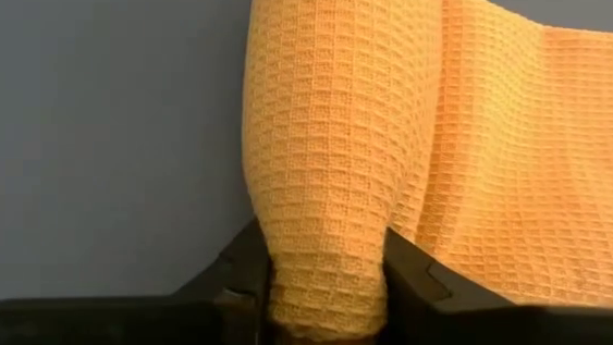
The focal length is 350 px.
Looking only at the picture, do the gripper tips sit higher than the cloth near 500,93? No.
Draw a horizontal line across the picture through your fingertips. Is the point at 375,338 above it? No.
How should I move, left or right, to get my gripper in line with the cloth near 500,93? Right.
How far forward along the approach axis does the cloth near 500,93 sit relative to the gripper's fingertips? ~2.9 centimetres.
